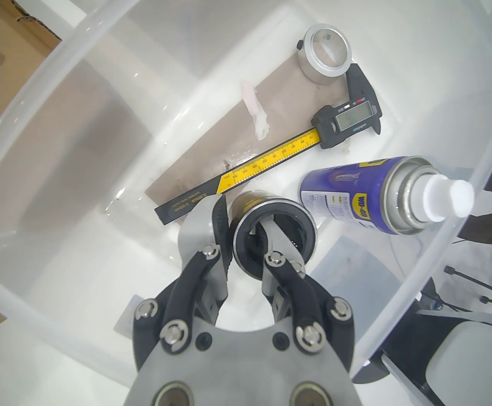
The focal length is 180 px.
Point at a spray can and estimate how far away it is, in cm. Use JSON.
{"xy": [400, 195], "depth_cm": 8.6}
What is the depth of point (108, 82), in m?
0.141
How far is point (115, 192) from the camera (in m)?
0.149
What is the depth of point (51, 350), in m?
0.154
